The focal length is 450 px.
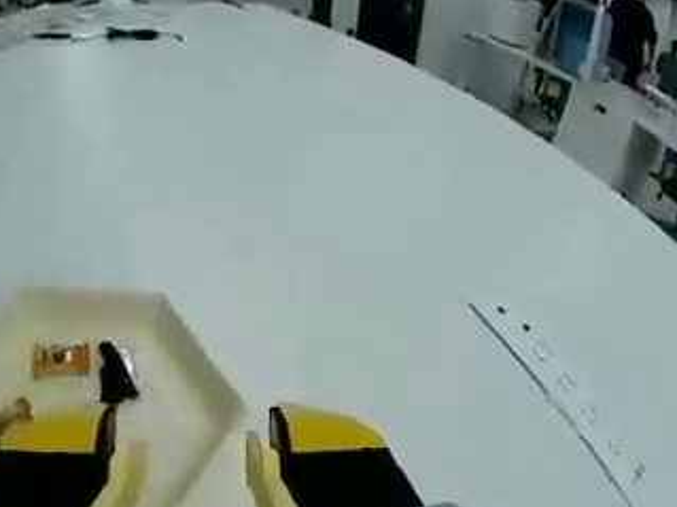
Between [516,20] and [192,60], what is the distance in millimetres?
2059

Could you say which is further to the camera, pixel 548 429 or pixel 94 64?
pixel 94 64

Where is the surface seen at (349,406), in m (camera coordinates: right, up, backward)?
(0.013, -0.112, -0.322)

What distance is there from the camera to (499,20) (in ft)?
7.31

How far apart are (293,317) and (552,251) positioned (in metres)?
0.39

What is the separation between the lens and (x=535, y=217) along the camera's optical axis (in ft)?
2.06

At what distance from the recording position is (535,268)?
0.52 m

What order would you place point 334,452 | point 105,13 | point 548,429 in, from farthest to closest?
point 105,13, point 548,429, point 334,452

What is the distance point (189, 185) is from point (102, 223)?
12.0 centimetres

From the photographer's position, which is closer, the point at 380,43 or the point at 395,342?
the point at 395,342

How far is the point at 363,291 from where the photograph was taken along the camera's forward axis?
421 mm

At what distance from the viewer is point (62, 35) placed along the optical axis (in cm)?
90.5

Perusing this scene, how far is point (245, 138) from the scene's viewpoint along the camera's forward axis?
615 millimetres

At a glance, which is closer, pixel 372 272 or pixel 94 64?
pixel 372 272

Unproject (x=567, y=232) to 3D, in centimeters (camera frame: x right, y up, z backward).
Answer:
(35.5, 2.2, -62.1)

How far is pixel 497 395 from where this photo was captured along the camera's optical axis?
0.36m

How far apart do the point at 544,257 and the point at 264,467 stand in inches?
21.55

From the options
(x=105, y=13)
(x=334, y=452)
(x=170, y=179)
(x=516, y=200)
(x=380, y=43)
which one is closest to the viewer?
(x=334, y=452)

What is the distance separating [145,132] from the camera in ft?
1.87

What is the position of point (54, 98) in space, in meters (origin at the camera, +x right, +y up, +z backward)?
(-0.469, 0.264, -0.613)

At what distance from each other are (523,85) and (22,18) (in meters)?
3.23

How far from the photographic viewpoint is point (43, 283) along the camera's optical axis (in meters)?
0.33

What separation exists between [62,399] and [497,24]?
269.0 cm
